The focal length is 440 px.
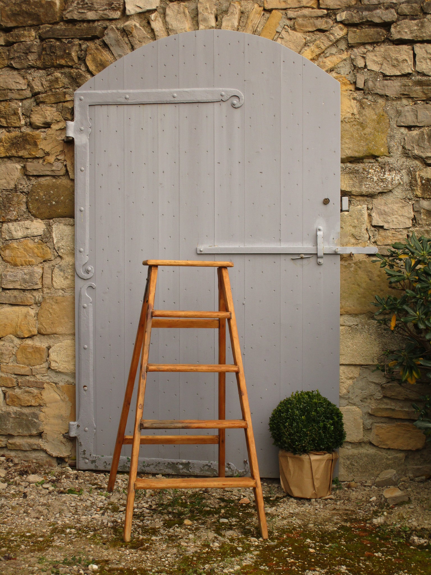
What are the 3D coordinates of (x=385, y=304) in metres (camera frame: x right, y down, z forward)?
(0.91, 0.09, 2.33)

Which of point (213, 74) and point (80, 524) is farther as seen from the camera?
point (213, 74)

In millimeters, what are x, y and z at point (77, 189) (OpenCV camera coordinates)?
(-840, -596, 2660)

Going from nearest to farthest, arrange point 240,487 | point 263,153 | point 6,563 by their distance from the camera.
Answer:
point 6,563
point 240,487
point 263,153

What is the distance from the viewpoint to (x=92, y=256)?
267 centimetres

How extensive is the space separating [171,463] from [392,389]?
53.9 inches

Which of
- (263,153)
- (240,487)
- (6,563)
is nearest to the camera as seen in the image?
(6,563)

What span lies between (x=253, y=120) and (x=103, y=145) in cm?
91

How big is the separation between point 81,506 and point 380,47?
3039mm

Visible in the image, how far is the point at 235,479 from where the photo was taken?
1.96m

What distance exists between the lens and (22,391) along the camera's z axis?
2736mm

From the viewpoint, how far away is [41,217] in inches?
107

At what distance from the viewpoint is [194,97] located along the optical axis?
2.59m

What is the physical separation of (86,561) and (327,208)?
2133mm

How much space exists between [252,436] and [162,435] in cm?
70

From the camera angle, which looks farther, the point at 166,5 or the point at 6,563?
the point at 166,5

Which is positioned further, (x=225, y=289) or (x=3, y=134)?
(x=3, y=134)

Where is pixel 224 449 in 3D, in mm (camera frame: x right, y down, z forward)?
(52, 902, 2441)

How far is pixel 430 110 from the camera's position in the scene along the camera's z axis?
8.28ft

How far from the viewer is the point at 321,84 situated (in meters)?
2.55

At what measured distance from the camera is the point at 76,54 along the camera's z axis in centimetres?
270

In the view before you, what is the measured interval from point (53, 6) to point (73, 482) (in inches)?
113

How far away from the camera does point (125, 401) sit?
231 centimetres
